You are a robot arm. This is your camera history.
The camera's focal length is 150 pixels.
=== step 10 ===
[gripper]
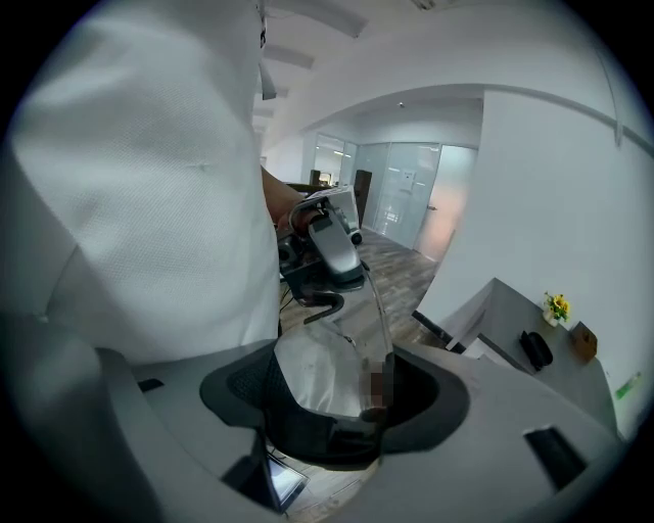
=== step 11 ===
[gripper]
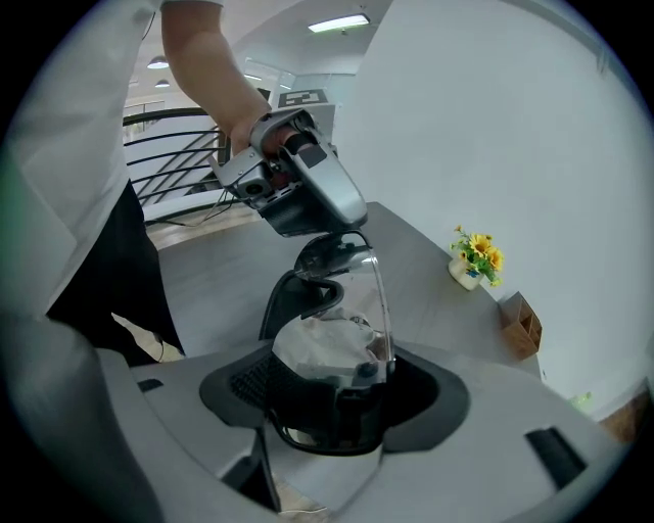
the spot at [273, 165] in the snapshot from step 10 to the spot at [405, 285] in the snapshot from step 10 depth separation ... 1.24 m
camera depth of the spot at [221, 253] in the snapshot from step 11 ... 0.23 m
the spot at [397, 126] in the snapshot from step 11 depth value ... 0.51 m
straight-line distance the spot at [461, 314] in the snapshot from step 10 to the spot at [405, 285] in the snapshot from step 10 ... 0.94 m
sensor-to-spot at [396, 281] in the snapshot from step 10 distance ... 2.01 m
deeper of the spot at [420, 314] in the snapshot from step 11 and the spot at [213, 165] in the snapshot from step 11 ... the spot at [420, 314] in the snapshot from step 11
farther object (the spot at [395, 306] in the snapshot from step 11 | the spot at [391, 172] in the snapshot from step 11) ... the spot at [391, 172] in the snapshot from step 11
